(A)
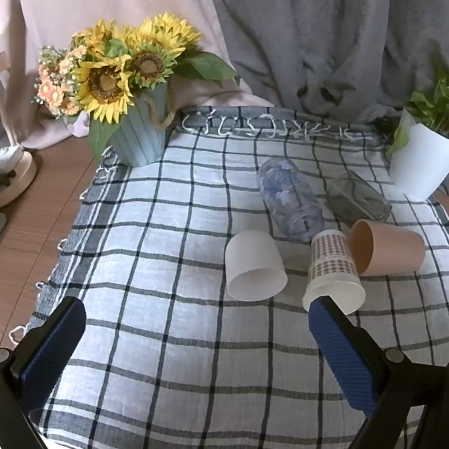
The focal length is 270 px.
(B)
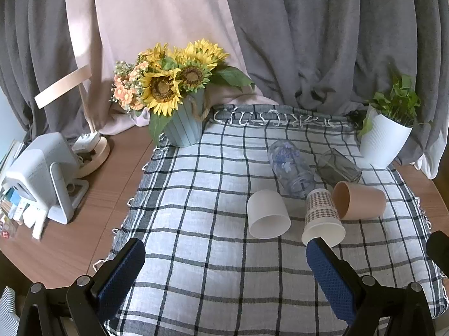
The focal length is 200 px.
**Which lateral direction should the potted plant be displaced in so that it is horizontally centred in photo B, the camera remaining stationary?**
Left.

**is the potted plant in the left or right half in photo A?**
Left.

